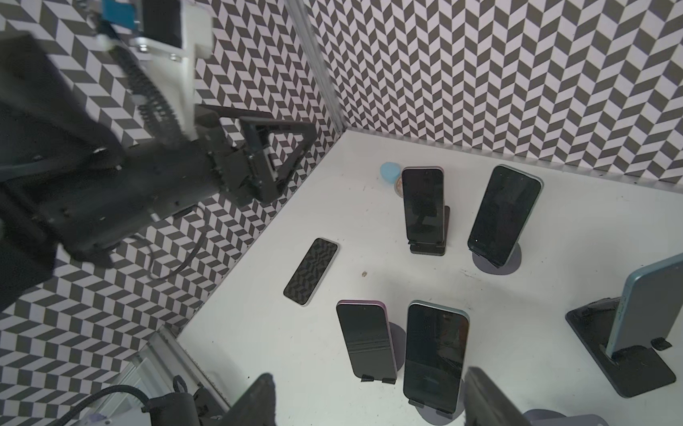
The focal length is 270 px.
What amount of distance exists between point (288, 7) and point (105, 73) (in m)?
0.409

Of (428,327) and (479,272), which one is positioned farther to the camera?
(479,272)

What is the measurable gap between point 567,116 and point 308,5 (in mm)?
582

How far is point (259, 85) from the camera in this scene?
0.686 meters

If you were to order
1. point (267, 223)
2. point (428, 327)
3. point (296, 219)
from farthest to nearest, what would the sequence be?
point (267, 223), point (296, 219), point (428, 327)

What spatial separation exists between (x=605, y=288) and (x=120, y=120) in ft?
2.768

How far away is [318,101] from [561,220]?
2.216 feet

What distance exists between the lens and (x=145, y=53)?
20.3 centimetres

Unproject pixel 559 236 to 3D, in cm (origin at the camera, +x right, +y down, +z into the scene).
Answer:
(39.2, 3.9, 45.6)

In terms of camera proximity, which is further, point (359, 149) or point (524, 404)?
point (359, 149)

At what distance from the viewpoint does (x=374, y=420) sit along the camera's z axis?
391 millimetres

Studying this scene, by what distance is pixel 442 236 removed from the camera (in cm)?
48.6

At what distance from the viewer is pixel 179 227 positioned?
0.625m

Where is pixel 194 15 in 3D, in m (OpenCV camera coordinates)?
(-0.107, -0.136, 0.216)

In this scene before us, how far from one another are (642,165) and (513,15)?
1.118ft

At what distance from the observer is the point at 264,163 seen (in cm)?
24.0

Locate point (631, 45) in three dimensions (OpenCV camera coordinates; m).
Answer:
(0.414, -0.226, 0.374)

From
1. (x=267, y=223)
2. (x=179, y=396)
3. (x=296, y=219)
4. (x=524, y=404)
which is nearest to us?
(x=524, y=404)

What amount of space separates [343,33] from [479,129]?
37.1 centimetres

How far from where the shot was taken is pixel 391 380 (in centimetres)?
39.6

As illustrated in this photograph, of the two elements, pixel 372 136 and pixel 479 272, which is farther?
pixel 372 136

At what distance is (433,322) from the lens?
296mm

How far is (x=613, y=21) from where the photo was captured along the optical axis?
37.0cm
